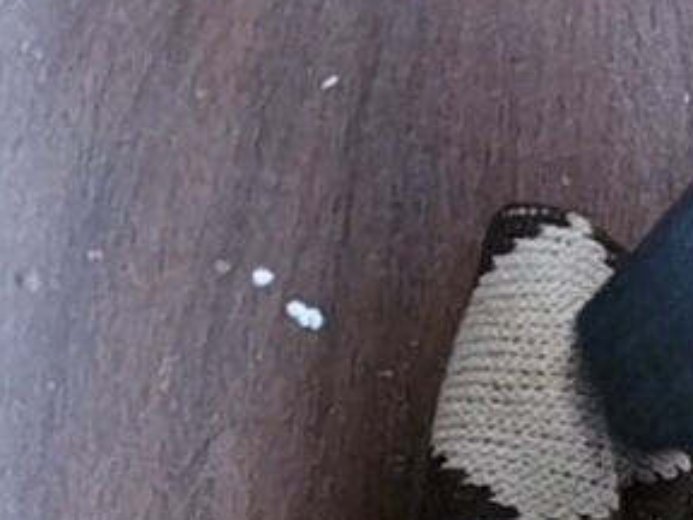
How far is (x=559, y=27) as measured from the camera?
0.404 ft

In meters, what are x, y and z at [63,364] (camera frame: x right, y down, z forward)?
(-0.034, 0.013, 0.095)

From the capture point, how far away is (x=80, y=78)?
0.10m

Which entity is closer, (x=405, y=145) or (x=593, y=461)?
(x=593, y=461)

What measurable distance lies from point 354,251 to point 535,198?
0.095 feet

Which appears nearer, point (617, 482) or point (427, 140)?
point (617, 482)

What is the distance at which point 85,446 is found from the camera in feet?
0.31

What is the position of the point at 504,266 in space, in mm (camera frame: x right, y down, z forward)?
(19, 1, 96)

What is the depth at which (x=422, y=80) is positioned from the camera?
0.12 meters

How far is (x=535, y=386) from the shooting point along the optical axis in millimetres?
89

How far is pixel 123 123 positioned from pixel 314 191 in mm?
27

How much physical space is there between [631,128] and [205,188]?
6.7 centimetres

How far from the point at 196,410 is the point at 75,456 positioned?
0.052ft

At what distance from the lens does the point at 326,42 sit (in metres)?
0.11

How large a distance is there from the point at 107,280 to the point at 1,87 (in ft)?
0.10

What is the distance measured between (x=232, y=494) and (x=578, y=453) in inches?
1.64

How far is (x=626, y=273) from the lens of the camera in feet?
0.25

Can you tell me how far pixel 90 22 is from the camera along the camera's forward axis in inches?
4.08

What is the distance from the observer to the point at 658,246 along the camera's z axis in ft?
0.24

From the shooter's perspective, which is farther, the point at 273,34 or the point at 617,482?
the point at 273,34

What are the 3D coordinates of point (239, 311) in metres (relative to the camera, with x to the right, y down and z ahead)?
(-0.013, 0.006, 0.102)
